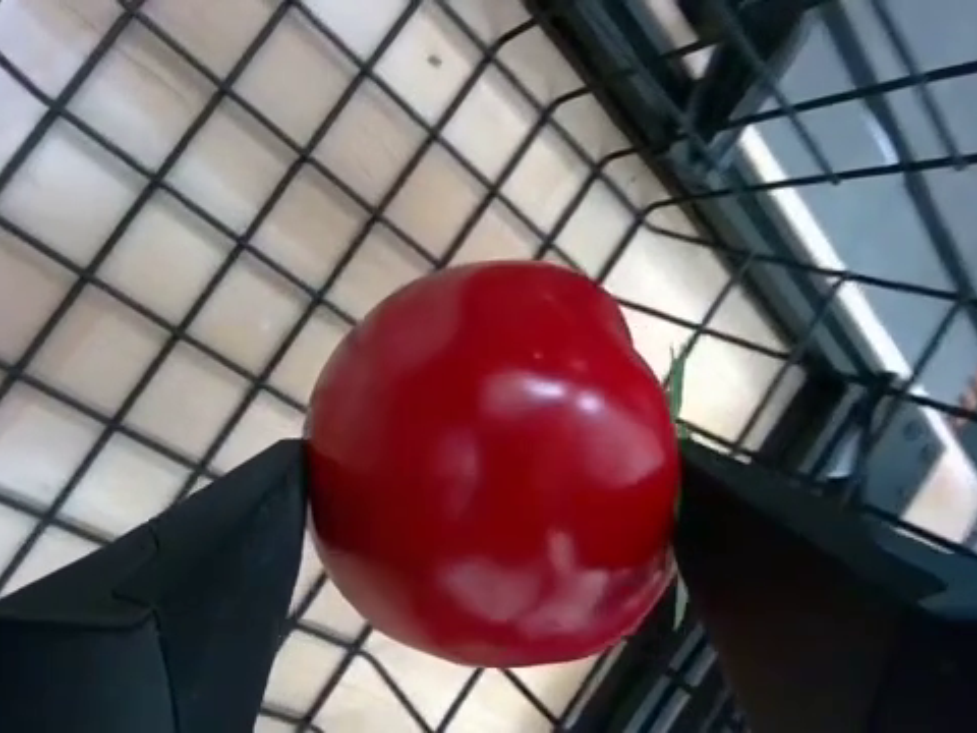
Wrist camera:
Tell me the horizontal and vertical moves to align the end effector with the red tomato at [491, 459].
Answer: 0.3 cm left / 1.3 cm up
